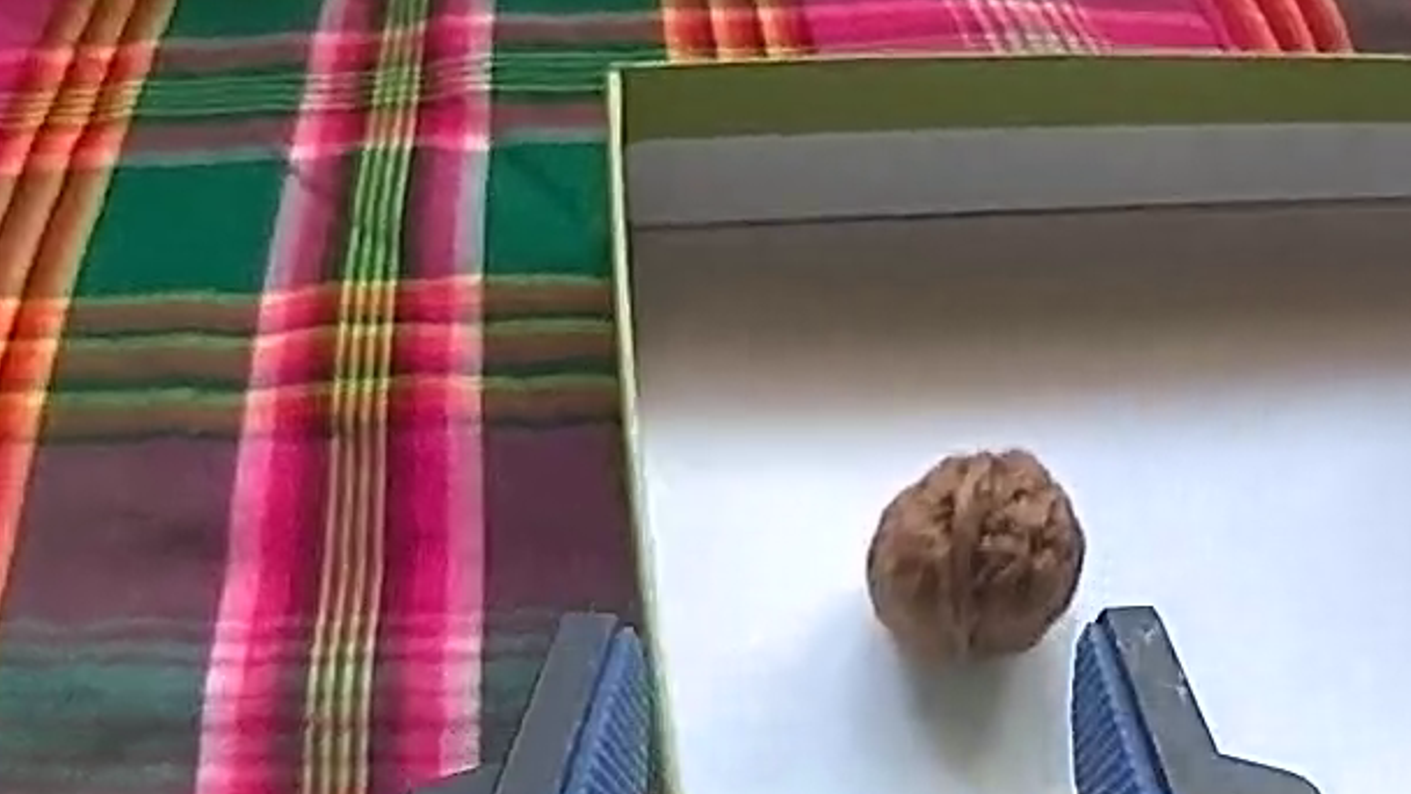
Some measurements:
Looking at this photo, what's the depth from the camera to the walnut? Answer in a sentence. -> The camera is separated from the walnut by 0.179m.
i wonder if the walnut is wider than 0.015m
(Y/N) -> Y
